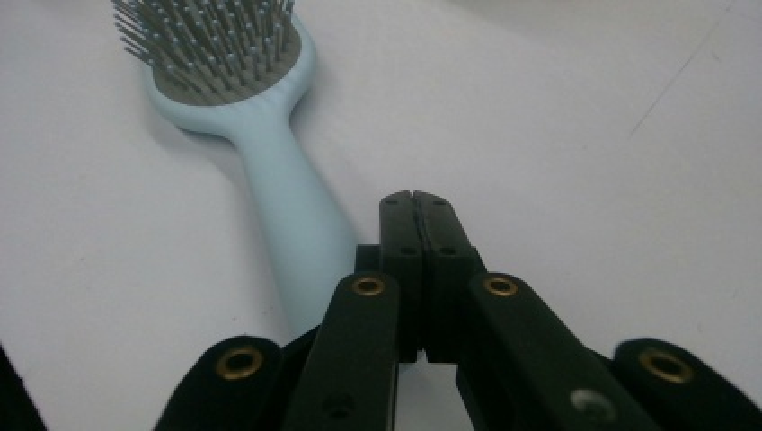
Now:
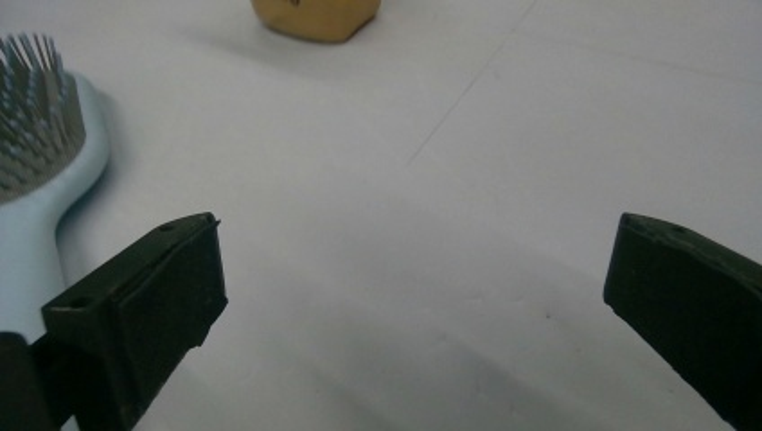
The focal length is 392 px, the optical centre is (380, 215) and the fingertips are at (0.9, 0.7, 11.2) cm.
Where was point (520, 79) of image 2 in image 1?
[742, 65]
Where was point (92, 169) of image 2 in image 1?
[311, 79]
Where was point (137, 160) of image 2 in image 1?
[336, 81]
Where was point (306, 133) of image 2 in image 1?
[511, 85]
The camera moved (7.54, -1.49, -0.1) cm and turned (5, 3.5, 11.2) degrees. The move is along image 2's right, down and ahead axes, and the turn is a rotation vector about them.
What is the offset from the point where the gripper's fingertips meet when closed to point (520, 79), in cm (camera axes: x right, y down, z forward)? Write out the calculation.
Same point in image 1: (742, 65)
Lens distortion: small
Without the rotation = (742, 65) rotated by (-5, -3.5, -11.2) degrees = (660, 50)
Shift in x = 660 - 520 = 140 px
Pixels from centre = 660 - 380 = 280 px
Depth = (focal length * move right - pixels from centre * move ahead) / shift = (392 * 7.54 - 280 * (-0.1)) / 140 = (2955.68 - (-28)) / 140 = 2983.68 / 140 = 21.3 cm
Right of the camera = (x - centre x) * depth / focal length = (520 - 380) * 21.3 / 392 = 7.6 cm
Down from the camera = (y - centre y) * depth / focal length = (79 - 215) * 21.3 / 392 = -7.4 cm
Offset = (right, down, depth) - fingertips = (7.6, -7.4, 21.3) - (0.9, 0.7, 11.2) = (6.7, -8.1, 10.1) cm
If I closed now, would that point be between the fingertips? no
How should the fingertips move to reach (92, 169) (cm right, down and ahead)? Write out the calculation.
Same point in image 1: (311, 79)
Lens distortion: small
Without the rotation = (311, 79) rotated by (-5, -3.5, -11.2) degrees = (266, 132)
Shift in x = 266 - 92 = 174 px
Pixels from centre = 266 - 380 = -114 px
Depth = (focal length * move right - pixels from centre * move ahead) / shift = (392 * 7.54 - (-114) * (-0.1)) / 174 = (2955.68 - 11.4) / 174 = 2944.28 / 174 = 16.9 cm
Right of the camera = (x - centre x) * depth / focal length = (92 - 380) * 16.9 / 392 = -12.4 cm
Down from the camera = (y - centre y) * depth / focal length = (169 - 215) * 16.9 / 392 = -2.0 cm
Offset = (right, down, depth) - fingertips = (-12.4, -2.0, 16.9) - (0.9, 0.7, 11.2) = (-13.3, -2.7, 5.7) cm
If I closed now, would that point be between the fingertips? no
